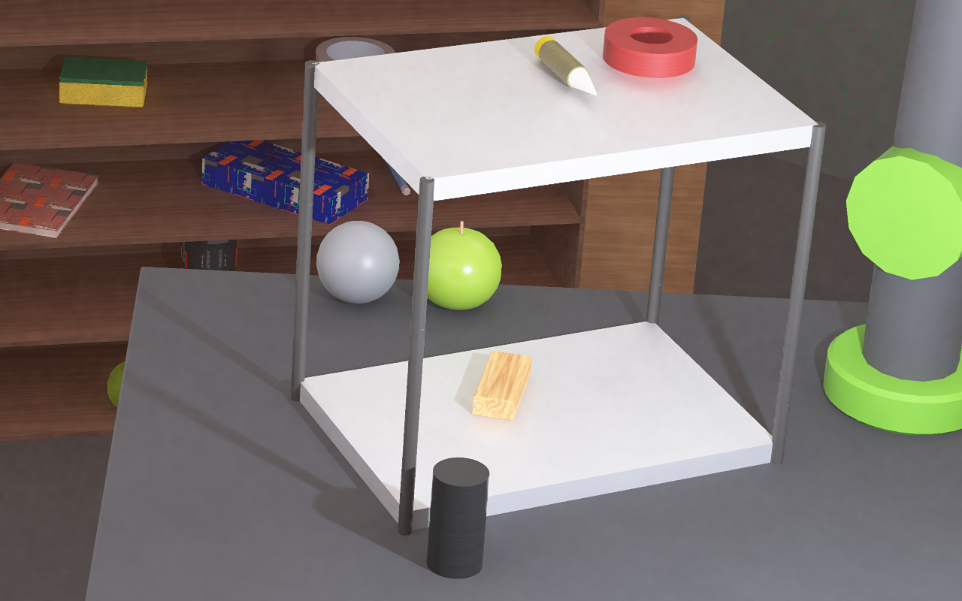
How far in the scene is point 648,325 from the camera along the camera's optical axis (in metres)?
2.506

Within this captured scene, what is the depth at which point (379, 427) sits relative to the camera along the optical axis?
91.93 inches

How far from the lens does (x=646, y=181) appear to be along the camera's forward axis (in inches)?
171.84

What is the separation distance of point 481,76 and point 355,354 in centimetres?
30.0

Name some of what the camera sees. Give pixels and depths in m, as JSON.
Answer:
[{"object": "cylinder", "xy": [458, 517], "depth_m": 2.165}, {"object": "ball", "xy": [358, 262], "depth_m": 2.501}]

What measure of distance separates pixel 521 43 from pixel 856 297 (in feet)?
7.621

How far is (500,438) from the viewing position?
2.332 meters

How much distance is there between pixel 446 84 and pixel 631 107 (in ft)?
0.438

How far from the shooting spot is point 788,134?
2225mm

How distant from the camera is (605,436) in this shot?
7.694 ft

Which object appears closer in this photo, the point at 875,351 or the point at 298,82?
the point at 875,351

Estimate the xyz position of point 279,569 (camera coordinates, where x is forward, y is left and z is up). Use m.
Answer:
(2.184, 0.140, -0.187)

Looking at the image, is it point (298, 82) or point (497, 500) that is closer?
point (497, 500)

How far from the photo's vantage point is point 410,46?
4190 mm

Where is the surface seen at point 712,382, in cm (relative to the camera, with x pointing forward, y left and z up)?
(242.9, -17.8, -6.4)

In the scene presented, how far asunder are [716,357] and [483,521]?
1.266 ft

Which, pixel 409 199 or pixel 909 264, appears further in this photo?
pixel 409 199

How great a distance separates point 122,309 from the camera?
161.23 inches
